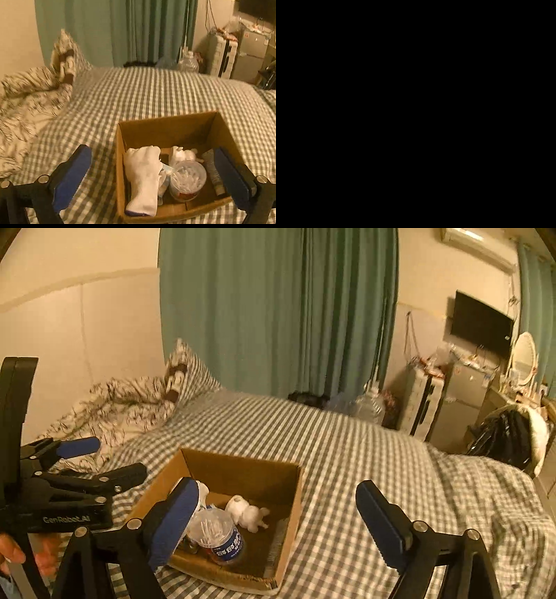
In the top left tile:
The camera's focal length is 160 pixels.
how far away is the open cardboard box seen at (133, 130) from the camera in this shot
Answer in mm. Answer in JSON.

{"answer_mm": 318}

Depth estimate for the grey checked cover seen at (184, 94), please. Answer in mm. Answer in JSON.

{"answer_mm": 505}

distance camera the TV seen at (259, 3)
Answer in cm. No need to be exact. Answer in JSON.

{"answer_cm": 119}

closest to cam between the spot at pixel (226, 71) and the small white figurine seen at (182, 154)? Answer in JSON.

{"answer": "small white figurine seen at (182, 154)"}

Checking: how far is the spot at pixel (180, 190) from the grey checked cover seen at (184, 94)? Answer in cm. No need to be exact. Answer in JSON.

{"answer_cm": 35}

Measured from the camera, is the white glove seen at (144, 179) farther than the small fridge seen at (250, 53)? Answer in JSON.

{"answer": false}

